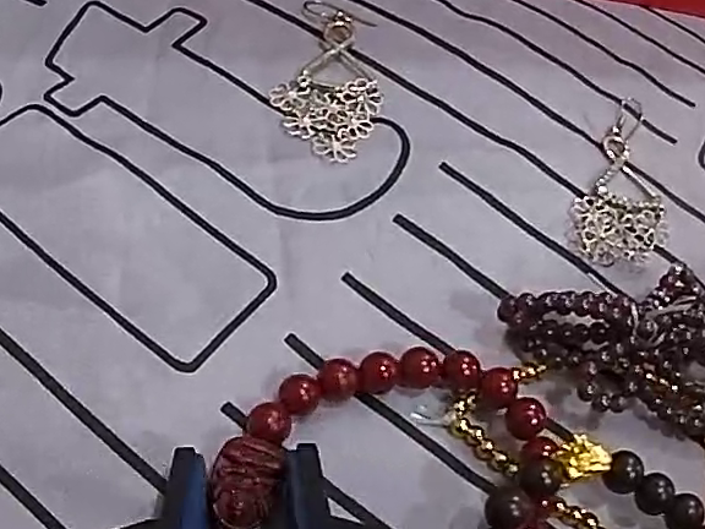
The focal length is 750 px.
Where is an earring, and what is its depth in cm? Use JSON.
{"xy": [334, 116], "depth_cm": 17.3}
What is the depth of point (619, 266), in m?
0.155
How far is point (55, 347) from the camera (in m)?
0.140
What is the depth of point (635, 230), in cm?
16.0
